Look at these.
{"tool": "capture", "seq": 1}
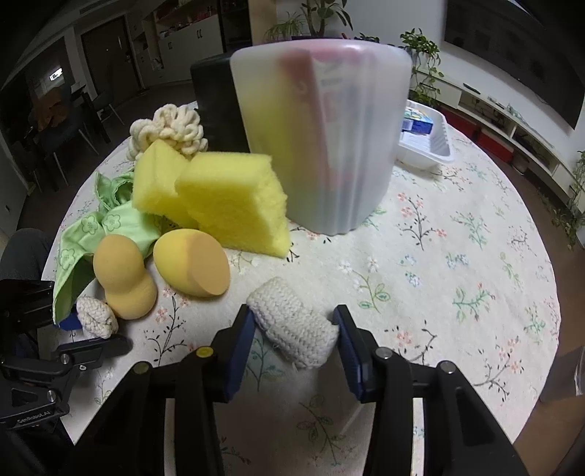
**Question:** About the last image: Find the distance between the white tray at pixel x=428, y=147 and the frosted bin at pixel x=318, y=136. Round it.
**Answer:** 22cm.

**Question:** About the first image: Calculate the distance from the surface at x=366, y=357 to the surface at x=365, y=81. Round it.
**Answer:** 12cm.

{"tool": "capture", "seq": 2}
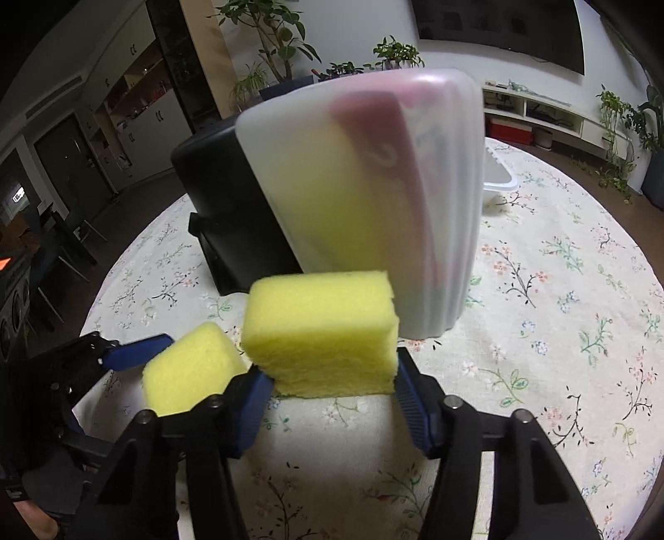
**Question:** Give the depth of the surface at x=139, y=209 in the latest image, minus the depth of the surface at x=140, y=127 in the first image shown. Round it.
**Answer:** 186cm.

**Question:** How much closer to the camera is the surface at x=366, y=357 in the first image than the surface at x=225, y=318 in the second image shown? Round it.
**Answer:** 10cm.

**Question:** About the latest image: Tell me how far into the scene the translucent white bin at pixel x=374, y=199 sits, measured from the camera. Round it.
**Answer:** 8cm.

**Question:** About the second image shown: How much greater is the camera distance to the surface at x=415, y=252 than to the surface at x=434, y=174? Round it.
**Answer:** 2cm.

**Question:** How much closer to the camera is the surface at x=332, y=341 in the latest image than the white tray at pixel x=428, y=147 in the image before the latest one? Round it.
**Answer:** 15cm.

